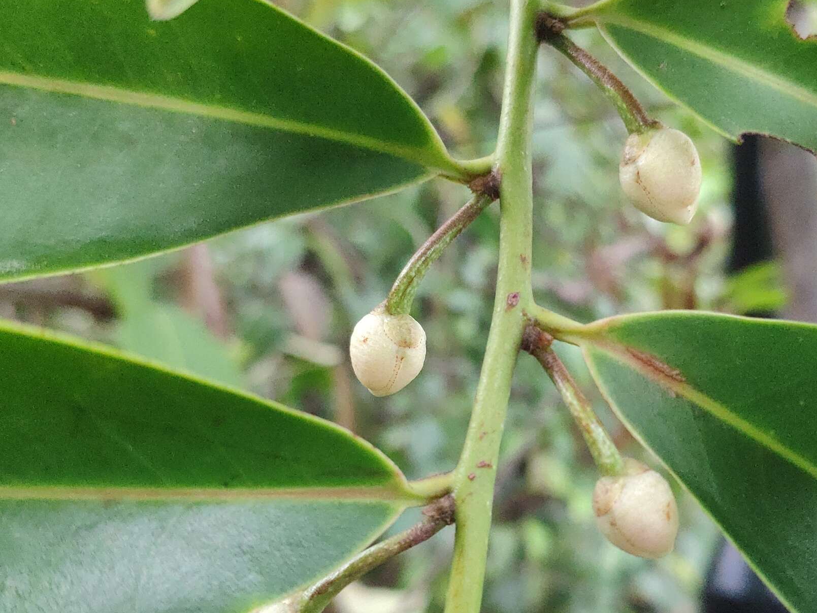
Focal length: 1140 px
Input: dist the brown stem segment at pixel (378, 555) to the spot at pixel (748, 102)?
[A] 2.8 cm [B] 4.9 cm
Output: [B]
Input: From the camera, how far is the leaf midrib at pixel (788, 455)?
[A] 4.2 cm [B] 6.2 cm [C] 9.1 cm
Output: [C]
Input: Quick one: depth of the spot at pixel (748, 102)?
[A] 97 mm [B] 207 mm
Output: [A]
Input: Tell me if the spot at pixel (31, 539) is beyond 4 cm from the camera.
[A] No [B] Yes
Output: [B]
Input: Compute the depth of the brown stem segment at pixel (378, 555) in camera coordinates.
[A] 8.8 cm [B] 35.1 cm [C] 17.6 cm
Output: [A]
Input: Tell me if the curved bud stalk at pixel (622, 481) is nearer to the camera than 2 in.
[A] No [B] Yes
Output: [A]
